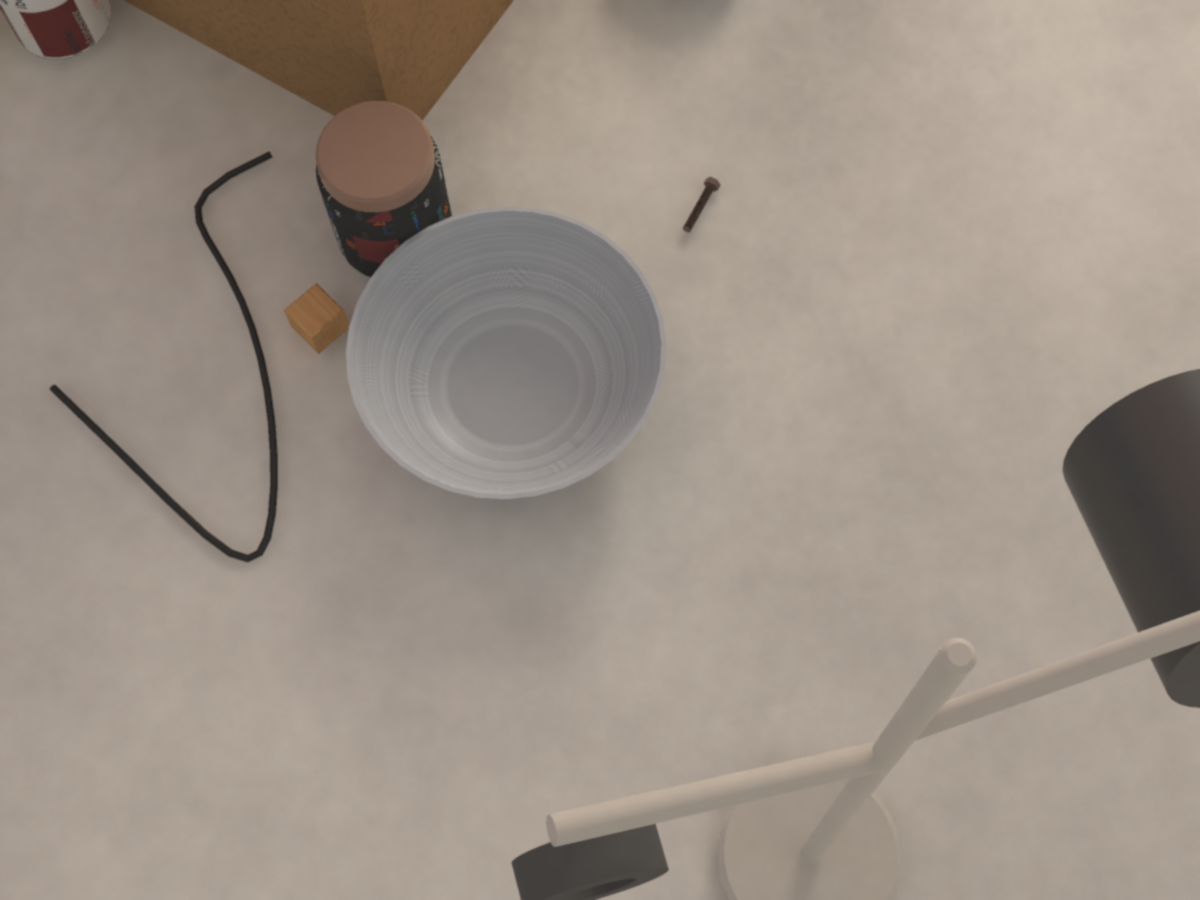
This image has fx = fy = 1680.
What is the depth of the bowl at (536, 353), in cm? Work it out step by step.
Actual size ≈ 18.8 cm
Edges: (347, 345), (665, 360)
Apparent size = sqrt((665 - 347)^2 + (360 - 345)^2) = 318 px
Distance from the camera = focal length * actual size / apparent size = 1680 * 18.8 / 318 = 99.3 cm
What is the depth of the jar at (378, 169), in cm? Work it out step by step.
Actual size ≈ 8.6 cm
Edges: (356, 104), (403, 242)
Apparent size = sqrt((403 - 356)^2 + (242 - 104)^2) = 146 px
Distance from the camera = focal length * actual size / apparent size = 1680 * 8.6 / 146 = 99.0 cm
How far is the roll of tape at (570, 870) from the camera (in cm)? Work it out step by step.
Actual size ≈ 5.7 cm
Edges: (516, 880), (664, 854)
Apparent size = sqrt((664 - 516)^2 + (880 - 854)^2) = 150 px
Distance from the camera = focal length * actual size / apparent size = 1680 * 5.7 / 150 = 63.8 cm
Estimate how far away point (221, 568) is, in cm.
100.4
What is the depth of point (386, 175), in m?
0.980
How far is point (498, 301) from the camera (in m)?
1.053
